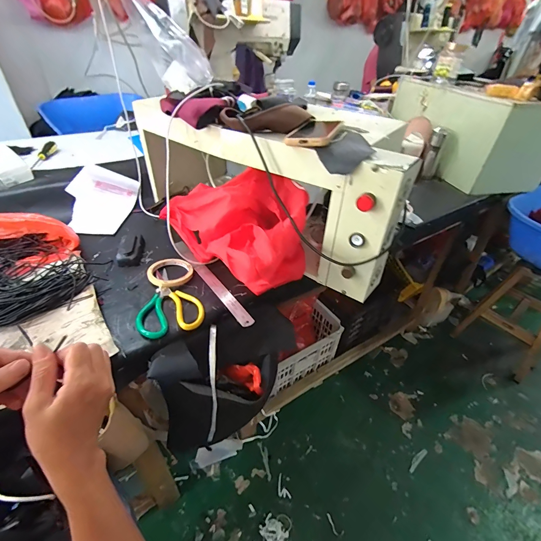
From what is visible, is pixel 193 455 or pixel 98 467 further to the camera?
pixel 193 455

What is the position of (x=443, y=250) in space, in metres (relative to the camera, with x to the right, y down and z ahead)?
(0.669, -0.079, 1.167)

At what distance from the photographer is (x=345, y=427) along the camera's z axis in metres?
1.102

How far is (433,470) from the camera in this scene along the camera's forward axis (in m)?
0.999

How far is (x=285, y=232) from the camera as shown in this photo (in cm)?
56.4

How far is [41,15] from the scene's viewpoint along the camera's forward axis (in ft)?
5.092

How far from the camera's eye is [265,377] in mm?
603

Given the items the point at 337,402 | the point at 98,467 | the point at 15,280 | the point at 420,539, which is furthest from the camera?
the point at 337,402

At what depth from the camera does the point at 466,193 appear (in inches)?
41.53

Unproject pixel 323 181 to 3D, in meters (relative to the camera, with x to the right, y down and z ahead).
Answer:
(0.093, -0.158, 0.534)

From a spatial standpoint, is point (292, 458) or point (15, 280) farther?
point (292, 458)

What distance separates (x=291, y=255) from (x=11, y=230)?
0.619 m

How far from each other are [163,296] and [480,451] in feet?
3.900

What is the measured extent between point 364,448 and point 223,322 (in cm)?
79.7

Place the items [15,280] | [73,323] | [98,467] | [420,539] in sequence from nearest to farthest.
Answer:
[98,467]
[73,323]
[15,280]
[420,539]

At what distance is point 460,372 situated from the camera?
1296 mm

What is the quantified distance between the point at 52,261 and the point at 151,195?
33.6 centimetres

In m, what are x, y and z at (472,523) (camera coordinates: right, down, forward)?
(0.602, 0.755, 0.900)

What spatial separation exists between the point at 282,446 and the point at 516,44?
2562 mm

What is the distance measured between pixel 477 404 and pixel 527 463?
0.216 meters

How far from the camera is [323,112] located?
70.8 cm

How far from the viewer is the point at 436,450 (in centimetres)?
104.9

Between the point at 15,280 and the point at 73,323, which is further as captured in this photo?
the point at 15,280
